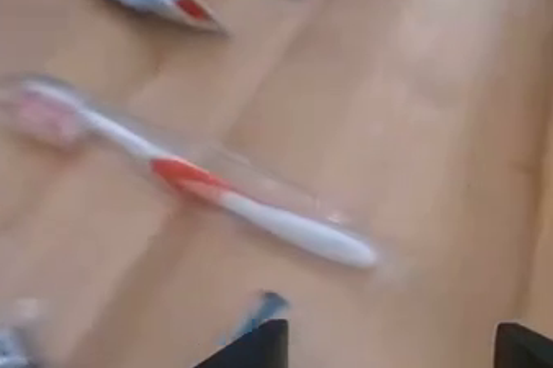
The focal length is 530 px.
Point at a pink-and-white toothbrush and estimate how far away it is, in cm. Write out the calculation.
Position in the image: (49, 110)
Edges: (2, 88), (379, 256)
Span in pixels = sqrt((379 - 2)^2 + (256 - 88)^2) = 413 px
Physical span ≈ 17.5 cm
Distance from the camera = focal length * physical span / span in pixels = 530 * 17.5 / 413 = 22.5 cm
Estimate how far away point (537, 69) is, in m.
0.29
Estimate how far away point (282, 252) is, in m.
0.20
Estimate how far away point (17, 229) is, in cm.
18.7
